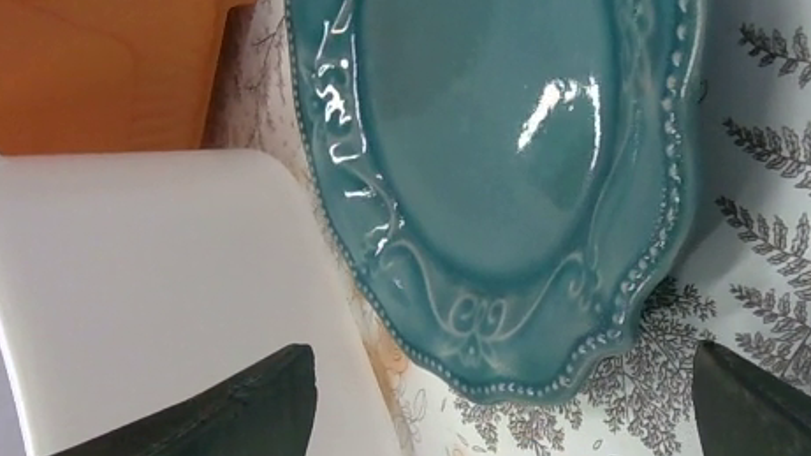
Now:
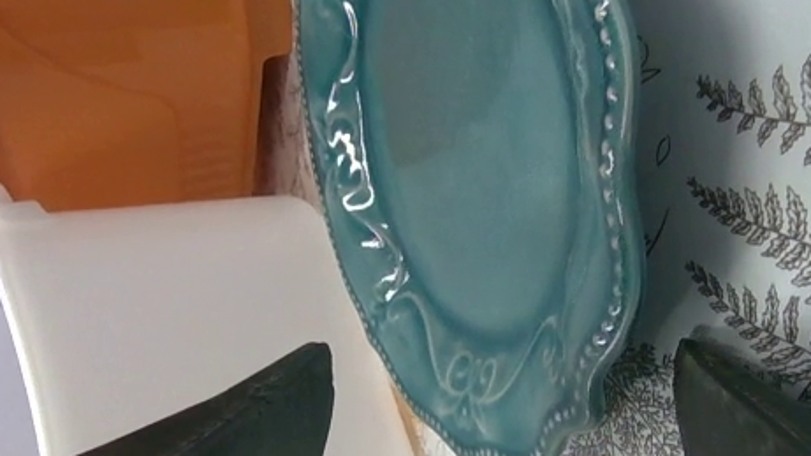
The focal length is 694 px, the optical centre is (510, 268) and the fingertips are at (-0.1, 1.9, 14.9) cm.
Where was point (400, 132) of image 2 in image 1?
[398, 83]
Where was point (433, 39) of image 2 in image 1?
out of view
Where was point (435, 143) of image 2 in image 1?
[443, 92]
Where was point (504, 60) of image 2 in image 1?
[533, 8]
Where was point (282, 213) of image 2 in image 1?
[248, 167]
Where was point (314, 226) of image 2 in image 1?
[283, 181]
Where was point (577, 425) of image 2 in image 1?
[614, 347]
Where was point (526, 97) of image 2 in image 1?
[558, 43]
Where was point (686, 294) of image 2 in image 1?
[714, 228]
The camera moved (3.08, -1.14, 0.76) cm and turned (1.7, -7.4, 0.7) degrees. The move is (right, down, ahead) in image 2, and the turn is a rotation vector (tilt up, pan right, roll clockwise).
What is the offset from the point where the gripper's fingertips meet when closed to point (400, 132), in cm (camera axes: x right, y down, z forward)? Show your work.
Same point in image 1: (398, 83)
Lens distortion: small
Without the rotation = (398, 83) rotated by (-1.7, 7.4, -0.7) degrees = (487, 108)
Parallax in x = 487 - 400 = 87 px
Pixels from centre = 487 - 510 = -23 px
Depth = (focal length · move right - pixels from centre · move ahead) / parallax = (694 · 3.08 - (-23) · 0.76) / 87 = (2137.52 - (-17.48)) / 87 = 2155 / 87 = 24.8 cm
Right of the camera = (x - centre x) · depth / focal length = (400 - 510) · 24.8 / 694 = -3.9 cm
Down from the camera = (y - centre y) · depth / focal length = (132 - 268) · 24.8 / 694 = -4.9 cm
From the fingertips = (right, down, depth) - fingertips = (-3.9, -4.9, 24.8) - (-0.1, 1.9, 14.9) = (-3.8, -6.8, 9.9) cm
Between the fingers? no
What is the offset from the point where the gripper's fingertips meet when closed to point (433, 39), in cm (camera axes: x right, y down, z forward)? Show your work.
Same point in image 1: out of view, so can't triangulate
Depth ≈ 20.5 cm
Right of the camera = (x - centre x) · depth / focal length = (433 - 510) · 20.5 / 694 = -2.3 cm
Down from the camera = (y - centre y) · depth / focal length = (39 - 268) · 20.5 / 694 = -6.8 cm
From the fingertips = (right, down, depth) - fingertips = (-2.3, -6.8, 20.5) - (-0.1, 1.9, 14.9) = (-2.2, -8.7, 5.6) cm
Between the fingers? no
